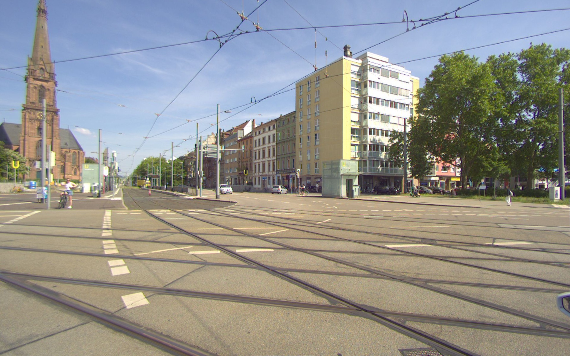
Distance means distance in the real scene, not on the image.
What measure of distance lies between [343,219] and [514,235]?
5981 millimetres

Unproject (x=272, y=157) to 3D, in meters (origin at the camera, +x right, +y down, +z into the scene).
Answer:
(-3.59, -5.31, 72.49)

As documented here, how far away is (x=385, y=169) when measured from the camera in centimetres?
5371

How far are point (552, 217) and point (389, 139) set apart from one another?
34.6 meters

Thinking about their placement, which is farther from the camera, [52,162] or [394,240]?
[52,162]

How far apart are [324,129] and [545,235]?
47.1 m

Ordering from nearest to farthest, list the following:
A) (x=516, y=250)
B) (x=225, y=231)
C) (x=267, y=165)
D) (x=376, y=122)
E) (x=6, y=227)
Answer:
(x=516, y=250), (x=225, y=231), (x=6, y=227), (x=376, y=122), (x=267, y=165)

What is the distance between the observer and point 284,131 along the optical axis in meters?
68.0

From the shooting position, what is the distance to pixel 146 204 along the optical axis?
2176 centimetres

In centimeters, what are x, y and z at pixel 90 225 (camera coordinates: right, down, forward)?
(-743, 164, 1103)

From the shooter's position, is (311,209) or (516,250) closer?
(516,250)

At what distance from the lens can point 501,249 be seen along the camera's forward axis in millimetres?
6887

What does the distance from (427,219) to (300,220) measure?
568 centimetres

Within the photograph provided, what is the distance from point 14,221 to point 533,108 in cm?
5180

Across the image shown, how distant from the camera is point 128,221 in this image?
1214 centimetres

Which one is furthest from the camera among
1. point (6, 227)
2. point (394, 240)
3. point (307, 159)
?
point (307, 159)

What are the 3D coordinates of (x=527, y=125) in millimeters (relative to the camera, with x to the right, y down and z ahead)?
(30907, -6749, 37610)

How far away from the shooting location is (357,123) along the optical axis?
2066 inches

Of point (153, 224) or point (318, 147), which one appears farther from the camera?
point (318, 147)

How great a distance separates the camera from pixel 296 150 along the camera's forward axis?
63053 millimetres

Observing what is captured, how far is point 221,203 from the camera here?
22.6 metres

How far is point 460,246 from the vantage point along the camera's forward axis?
7.21 metres

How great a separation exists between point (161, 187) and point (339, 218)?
66.5m
